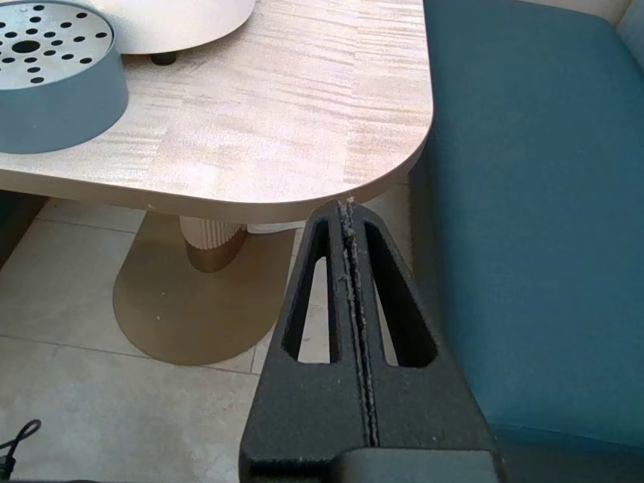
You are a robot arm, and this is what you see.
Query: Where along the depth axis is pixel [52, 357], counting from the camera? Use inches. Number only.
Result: 39.4
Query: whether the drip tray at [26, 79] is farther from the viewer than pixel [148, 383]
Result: no
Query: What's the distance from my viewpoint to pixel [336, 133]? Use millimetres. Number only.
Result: 372
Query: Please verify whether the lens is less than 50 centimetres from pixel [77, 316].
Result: no
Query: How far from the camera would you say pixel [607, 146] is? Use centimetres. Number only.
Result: 93.4
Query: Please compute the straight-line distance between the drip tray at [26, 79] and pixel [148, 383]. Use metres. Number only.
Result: 0.820
